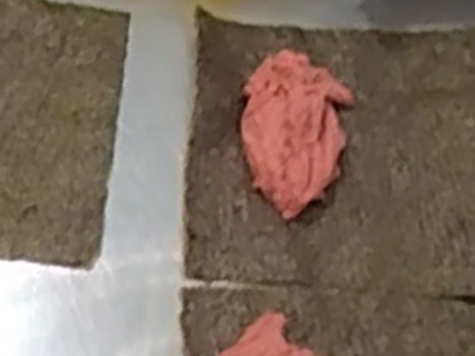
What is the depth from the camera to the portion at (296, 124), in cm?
62.3
